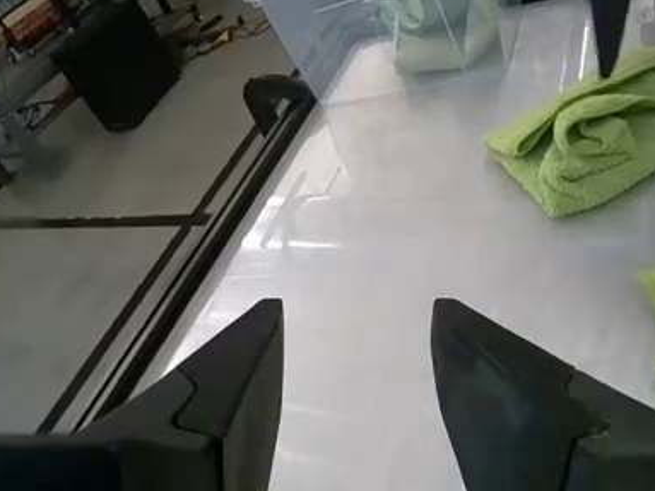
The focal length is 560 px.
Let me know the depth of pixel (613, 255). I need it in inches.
13.5
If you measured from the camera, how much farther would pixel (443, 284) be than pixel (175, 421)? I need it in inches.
12.6
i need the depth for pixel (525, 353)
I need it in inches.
3.2
